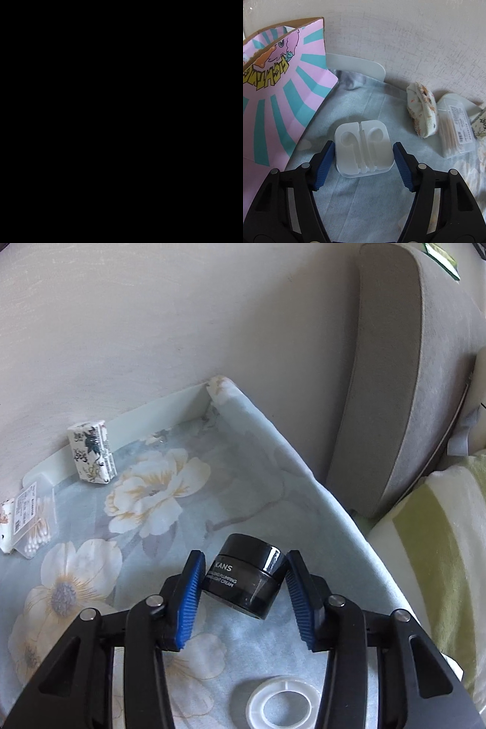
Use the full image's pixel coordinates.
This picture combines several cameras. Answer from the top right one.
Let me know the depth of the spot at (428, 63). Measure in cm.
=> Depth: 16.5 cm.
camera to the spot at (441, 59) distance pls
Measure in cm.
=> About 14.6 cm from the camera.
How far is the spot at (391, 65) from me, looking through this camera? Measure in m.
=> About 0.195 m.
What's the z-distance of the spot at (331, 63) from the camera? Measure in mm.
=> It's roughly 222 mm from the lens.
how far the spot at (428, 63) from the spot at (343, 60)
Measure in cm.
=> approx 16.8 cm
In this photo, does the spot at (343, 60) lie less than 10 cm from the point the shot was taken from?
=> no
